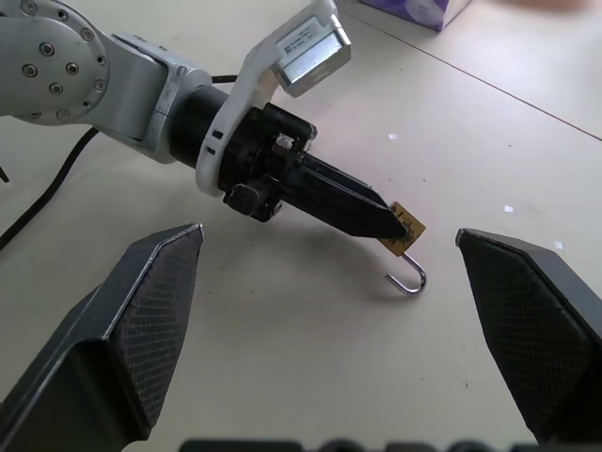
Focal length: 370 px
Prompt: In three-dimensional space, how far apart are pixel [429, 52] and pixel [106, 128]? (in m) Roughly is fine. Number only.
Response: 0.28

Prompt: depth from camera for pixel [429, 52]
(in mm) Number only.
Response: 329

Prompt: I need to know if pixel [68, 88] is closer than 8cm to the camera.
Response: Nope.

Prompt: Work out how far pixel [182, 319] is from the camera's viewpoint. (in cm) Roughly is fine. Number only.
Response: 8

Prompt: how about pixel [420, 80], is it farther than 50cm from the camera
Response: Nope.

